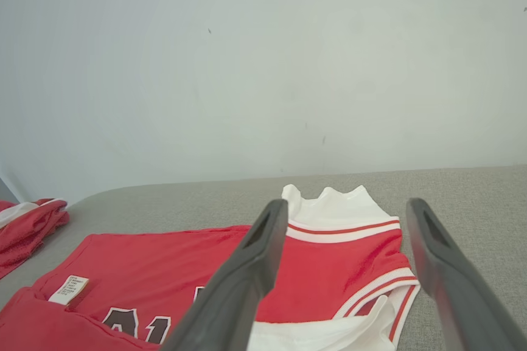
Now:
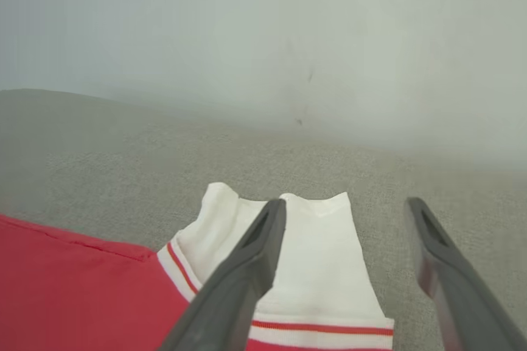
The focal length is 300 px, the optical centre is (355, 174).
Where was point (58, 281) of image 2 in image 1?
[195, 250]
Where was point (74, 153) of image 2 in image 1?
[175, 203]
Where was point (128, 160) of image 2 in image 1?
[213, 199]
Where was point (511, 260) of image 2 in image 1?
[466, 194]
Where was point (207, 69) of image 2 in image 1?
[244, 151]
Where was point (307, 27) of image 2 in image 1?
[312, 106]
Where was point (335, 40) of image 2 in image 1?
[332, 110]
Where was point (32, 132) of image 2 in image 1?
[138, 201]
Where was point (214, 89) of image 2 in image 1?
[250, 165]
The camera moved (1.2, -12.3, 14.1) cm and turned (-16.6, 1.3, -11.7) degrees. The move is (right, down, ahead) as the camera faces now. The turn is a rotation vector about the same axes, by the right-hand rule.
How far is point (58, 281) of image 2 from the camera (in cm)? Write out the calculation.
In image 1: (195, 250)
Lens distortion: too large to triangulate
Depth ≈ 19.5 cm
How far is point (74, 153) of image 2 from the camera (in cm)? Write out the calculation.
In image 1: (175, 203)
Lens distortion: too large to triangulate
Depth ≈ 30.4 cm
